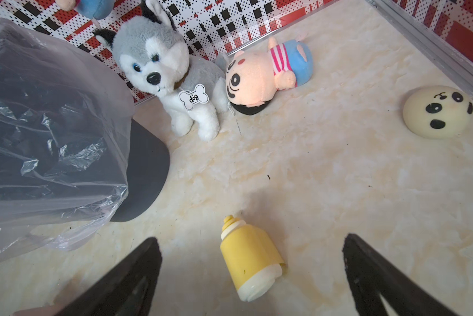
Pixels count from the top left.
Q1. Does pointing the jaws straight at the yellow sharpener require an upward or a downward shift in the gripper camera image?
A1. Down.

Q2. What's the horizontal offset of the yellow sharpener from the tool tip in this view?
A2. Left: 0.003 meters.

Q3. From the tips of the fingers, how far forward along the approach axis is the yellow sharpener?
A3. 0.072 meters.

